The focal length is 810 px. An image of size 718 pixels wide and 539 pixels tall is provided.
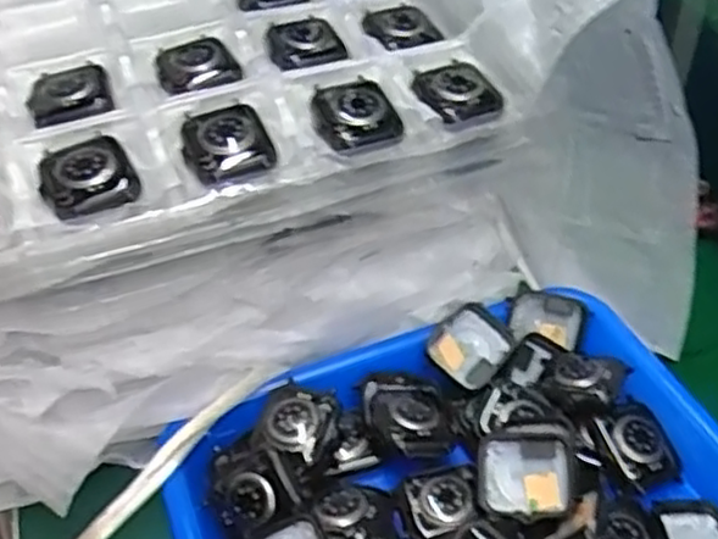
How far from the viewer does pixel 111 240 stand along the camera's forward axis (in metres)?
0.332

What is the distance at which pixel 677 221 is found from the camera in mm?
405

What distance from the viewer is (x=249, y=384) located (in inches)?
16.06

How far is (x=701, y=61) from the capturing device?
0.966m

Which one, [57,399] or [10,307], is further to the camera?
[57,399]

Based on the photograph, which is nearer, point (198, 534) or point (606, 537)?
point (606, 537)

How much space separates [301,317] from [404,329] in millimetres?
59

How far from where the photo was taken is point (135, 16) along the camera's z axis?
1.577 feet

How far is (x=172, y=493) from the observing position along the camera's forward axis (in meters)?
0.378

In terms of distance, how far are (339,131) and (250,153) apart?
0.137ft

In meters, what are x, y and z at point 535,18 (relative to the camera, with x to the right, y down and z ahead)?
(0.085, -0.120, 0.387)

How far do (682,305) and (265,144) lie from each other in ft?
0.749

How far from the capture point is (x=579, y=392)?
39.6 cm

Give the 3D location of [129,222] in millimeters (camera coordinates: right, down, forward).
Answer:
(-92, -19, 332)

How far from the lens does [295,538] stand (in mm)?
349

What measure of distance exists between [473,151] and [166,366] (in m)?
0.174

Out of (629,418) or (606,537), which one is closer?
(606,537)

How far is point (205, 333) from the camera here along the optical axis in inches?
15.24

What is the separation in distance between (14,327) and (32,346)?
30 mm

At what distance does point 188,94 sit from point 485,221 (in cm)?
16.4

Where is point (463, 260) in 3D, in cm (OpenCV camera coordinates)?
(5.7, -0.5, 43.9)
